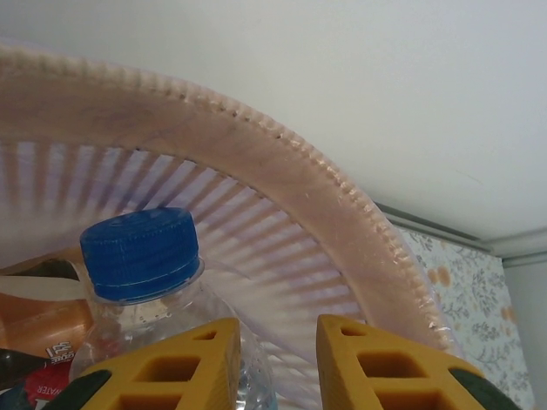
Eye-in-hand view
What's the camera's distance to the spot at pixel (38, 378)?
11.9 cm
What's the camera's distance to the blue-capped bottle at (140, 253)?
10.0 cm
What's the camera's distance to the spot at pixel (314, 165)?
8.3 cm
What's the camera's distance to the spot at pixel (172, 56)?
32.6 cm
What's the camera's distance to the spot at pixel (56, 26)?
29.6 cm
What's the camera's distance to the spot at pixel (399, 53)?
32.2 cm
